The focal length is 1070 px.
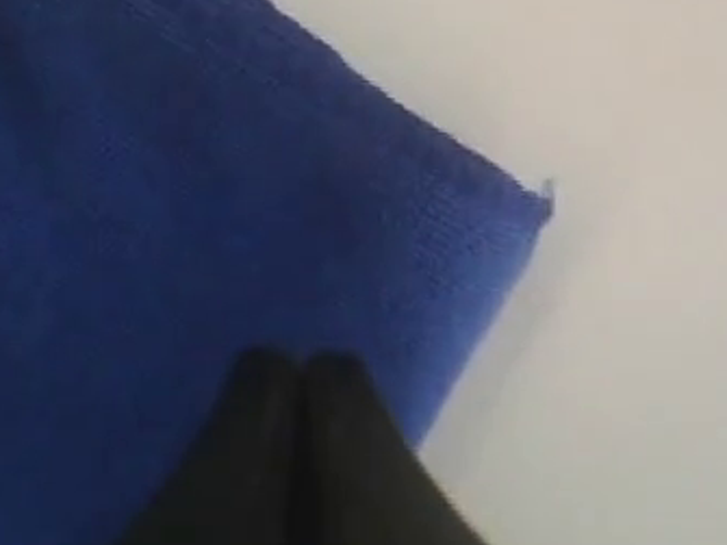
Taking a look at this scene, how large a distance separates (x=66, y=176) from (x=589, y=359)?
8.1 cm

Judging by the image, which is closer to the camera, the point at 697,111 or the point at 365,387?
the point at 365,387

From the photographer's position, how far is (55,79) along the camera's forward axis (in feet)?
0.496

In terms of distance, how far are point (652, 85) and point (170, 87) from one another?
71mm

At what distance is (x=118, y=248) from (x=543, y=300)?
0.063 m

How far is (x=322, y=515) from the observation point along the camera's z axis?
0.288 feet

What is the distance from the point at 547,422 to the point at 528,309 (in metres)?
0.016

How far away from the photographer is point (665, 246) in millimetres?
161

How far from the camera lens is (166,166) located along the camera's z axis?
15.3 centimetres

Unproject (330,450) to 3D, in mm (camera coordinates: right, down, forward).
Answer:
(-3, 15, 94)

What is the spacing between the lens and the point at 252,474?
0.296 ft

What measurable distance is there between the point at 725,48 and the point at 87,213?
9.8 centimetres

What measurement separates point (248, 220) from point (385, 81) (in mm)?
29

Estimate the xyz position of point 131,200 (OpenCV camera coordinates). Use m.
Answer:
(-0.034, -0.010, 0.154)

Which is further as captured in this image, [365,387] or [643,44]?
[643,44]

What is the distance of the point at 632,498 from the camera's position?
161 millimetres

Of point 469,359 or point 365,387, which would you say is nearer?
point 365,387

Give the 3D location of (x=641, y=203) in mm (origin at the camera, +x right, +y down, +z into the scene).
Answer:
(41, -10, 161)

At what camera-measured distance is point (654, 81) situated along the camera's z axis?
0.161m

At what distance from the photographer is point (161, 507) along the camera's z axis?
0.085 metres

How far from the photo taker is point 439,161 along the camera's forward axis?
154 mm
